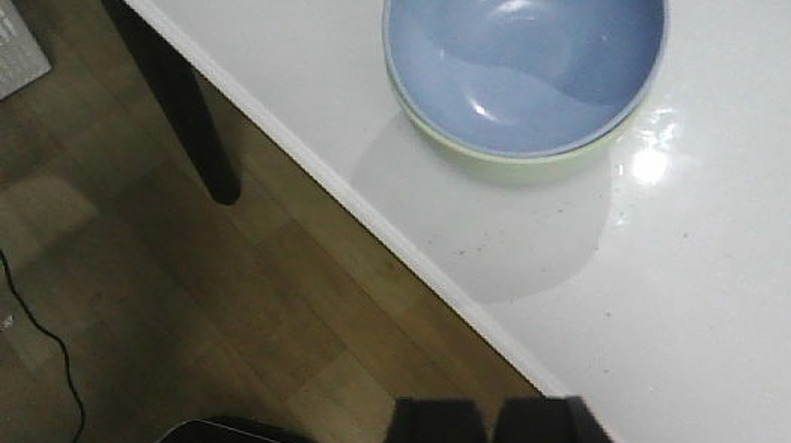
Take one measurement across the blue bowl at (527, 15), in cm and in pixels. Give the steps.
Actual span ≈ 13.2 cm
Edges: (384, 35), (662, 35)
Apparent span = 662 - 384 = 278 px
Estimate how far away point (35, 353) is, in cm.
111.2
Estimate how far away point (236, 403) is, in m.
1.077
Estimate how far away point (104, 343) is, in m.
1.118
